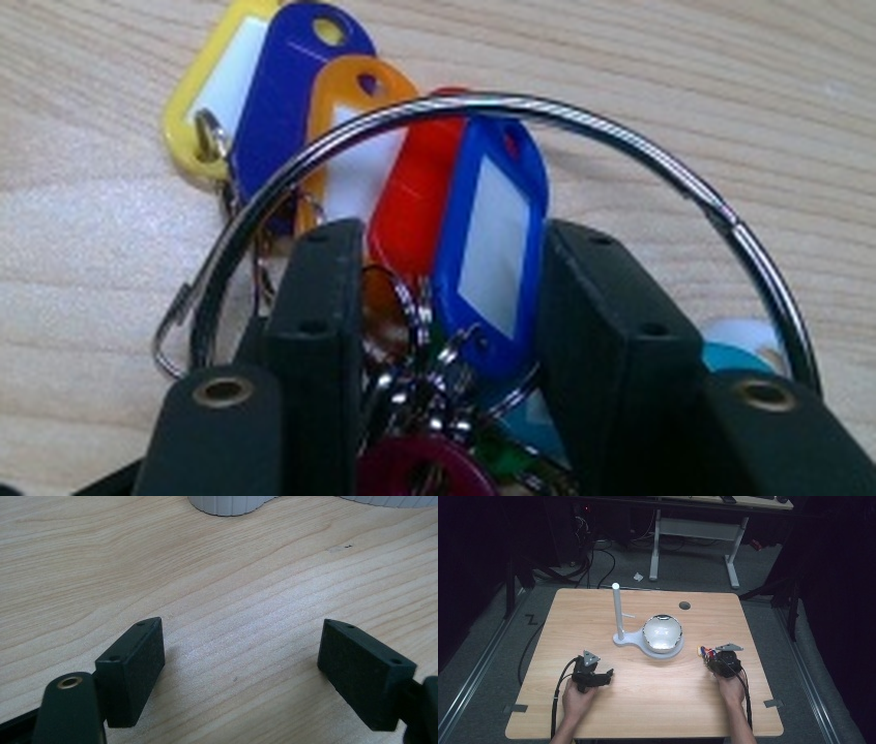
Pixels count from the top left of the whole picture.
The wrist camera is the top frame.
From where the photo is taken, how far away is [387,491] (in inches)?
3.11

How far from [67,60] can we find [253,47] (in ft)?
0.14

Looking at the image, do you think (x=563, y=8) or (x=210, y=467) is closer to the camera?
(x=210, y=467)

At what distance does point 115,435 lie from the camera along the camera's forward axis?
100 millimetres

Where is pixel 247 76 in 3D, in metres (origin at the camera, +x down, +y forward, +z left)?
(-0.026, 0.105, 0.029)

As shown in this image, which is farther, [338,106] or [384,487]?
[338,106]

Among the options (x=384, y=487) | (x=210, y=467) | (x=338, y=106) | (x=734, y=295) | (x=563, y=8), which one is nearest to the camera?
(x=210, y=467)

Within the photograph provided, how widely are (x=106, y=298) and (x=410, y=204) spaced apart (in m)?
0.05

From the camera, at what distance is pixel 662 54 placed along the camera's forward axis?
0.15 metres

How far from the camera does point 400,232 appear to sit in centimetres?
9.8

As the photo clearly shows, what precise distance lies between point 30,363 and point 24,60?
0.187 feet

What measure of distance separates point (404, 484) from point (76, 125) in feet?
0.28

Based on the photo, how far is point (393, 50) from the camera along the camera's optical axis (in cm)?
13.9

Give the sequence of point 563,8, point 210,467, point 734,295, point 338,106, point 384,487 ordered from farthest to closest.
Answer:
point 563,8
point 734,295
point 338,106
point 384,487
point 210,467

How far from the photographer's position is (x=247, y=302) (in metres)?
0.10

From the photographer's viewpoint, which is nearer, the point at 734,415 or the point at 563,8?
the point at 734,415

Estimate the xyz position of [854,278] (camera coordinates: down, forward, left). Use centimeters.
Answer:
(0.6, 13.6, -7.7)

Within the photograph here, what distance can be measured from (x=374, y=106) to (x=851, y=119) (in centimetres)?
10.7

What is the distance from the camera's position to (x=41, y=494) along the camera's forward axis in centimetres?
9.5

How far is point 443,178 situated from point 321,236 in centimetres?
2.2

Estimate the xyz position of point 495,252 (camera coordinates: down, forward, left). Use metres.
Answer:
(0.001, 0.098, -0.008)

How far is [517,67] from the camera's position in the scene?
5.62 inches

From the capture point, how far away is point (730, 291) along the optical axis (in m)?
0.13
